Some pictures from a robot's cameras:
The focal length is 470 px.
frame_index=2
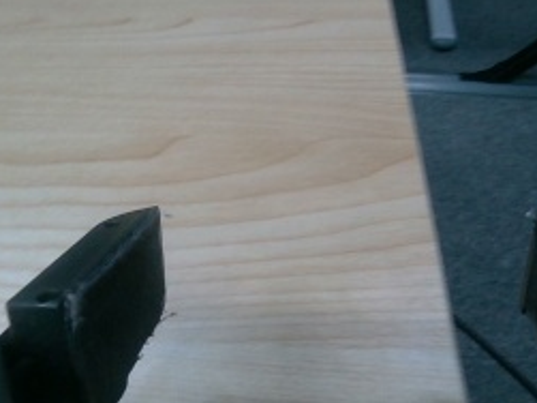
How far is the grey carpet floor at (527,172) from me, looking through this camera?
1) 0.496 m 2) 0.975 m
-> 2)
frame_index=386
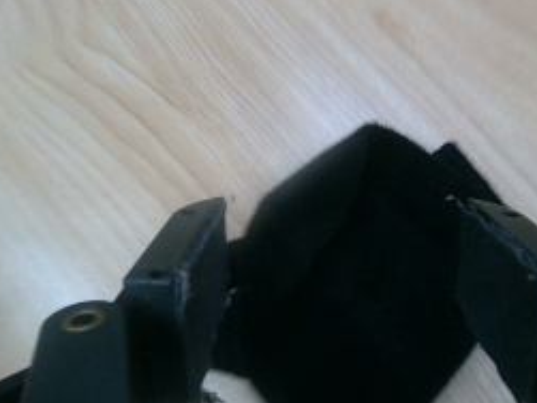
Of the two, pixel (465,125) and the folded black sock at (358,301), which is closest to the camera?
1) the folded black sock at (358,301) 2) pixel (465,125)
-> 1)
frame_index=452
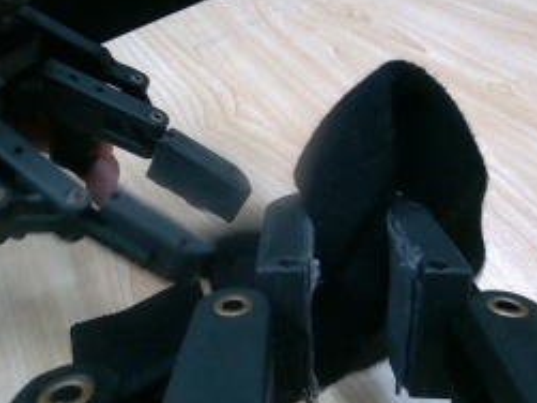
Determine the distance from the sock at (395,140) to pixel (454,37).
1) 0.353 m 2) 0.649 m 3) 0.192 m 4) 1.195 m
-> 1)
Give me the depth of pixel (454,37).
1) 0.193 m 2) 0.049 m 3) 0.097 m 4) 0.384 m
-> 4)
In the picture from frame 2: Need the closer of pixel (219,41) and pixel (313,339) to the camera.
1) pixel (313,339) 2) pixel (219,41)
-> 1)
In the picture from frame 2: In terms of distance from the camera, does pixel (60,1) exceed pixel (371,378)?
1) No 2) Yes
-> 2)
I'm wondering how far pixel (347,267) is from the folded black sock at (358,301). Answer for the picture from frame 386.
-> 0.011 m.
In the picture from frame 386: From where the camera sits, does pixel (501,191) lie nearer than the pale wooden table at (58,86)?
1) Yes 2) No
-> 1)
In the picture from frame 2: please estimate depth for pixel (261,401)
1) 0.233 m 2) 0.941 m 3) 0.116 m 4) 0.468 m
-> 3)
